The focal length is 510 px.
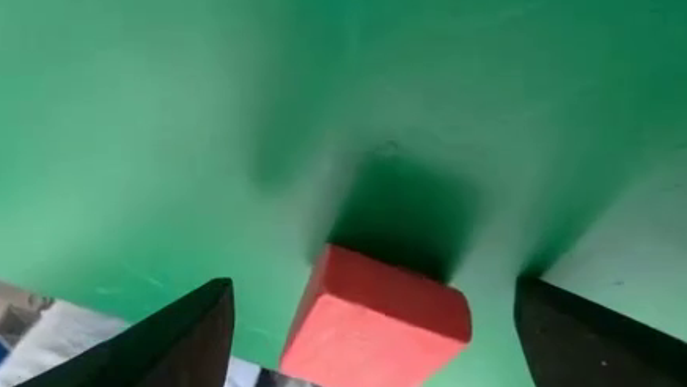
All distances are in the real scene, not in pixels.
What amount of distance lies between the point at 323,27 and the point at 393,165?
29 millimetres

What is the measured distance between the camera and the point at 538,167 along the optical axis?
87 millimetres

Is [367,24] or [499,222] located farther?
[499,222]

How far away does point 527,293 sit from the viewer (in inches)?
3.97

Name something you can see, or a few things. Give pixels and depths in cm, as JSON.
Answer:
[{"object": "small red block", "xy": [376, 324], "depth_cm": 9.7}]

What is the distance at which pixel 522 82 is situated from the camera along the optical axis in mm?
75

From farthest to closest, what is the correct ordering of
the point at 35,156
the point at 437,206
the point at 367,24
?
the point at 35,156 > the point at 437,206 > the point at 367,24

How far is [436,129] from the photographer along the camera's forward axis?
0.087m

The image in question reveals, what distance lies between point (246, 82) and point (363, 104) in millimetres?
21

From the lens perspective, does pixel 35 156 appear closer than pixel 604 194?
No

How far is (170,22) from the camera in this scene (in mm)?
82

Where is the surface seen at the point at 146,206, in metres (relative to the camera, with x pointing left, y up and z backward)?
(0.050, -0.003, -0.126)

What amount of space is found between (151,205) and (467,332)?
0.264 feet

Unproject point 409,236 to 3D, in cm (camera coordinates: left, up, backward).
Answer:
(-1.4, -0.9, -10.8)

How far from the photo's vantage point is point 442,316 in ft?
0.329

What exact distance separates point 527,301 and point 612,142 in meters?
0.037

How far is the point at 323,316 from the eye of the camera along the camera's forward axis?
0.321 ft

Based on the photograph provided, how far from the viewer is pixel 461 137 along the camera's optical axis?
87 mm
